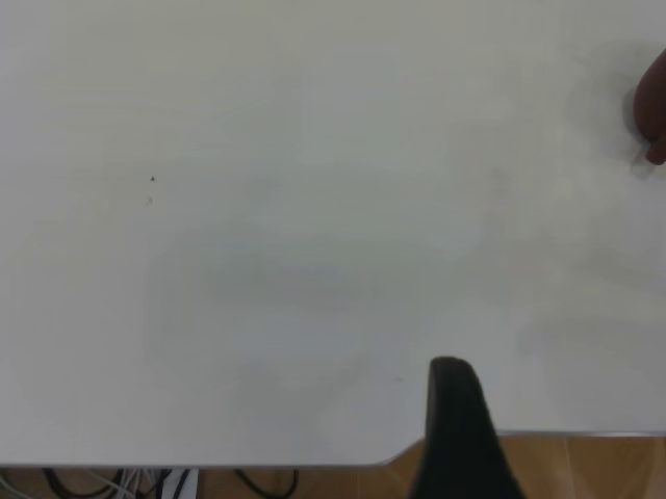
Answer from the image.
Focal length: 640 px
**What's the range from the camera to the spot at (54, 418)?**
461mm.

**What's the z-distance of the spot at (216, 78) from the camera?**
596mm.

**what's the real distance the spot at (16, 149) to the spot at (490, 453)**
570mm.

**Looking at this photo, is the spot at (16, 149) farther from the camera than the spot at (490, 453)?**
Yes.

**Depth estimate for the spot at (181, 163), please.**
556mm.

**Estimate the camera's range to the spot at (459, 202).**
545mm.

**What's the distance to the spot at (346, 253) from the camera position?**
523mm.

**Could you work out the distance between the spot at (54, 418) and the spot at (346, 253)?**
249mm.

